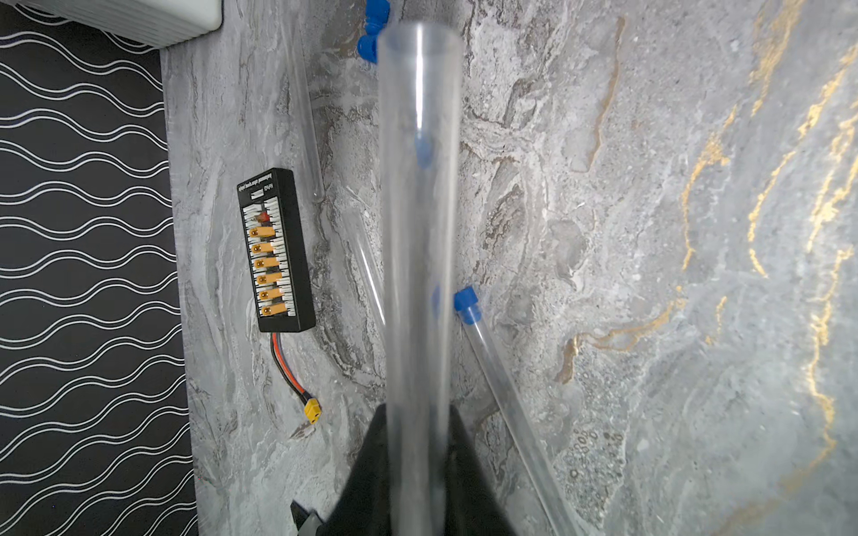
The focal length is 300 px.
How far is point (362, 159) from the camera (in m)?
0.24
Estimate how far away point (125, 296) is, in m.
0.44
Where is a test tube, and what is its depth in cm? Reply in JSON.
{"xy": [421, 408], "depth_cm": 7.6}
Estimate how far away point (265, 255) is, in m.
0.29
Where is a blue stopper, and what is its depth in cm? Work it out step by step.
Pixel: (466, 300)
Edge pixels: (459, 290), (475, 322)
Size in pixels = √((475 - 459)² + (322 - 290)²) = 36 px
True size ≈ 2.2 cm
Depth = focal length × true size / size in pixels = 300 × 2.2 / 36 = 18.3 cm
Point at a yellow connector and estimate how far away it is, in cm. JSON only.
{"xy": [311, 410], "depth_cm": 28.8}
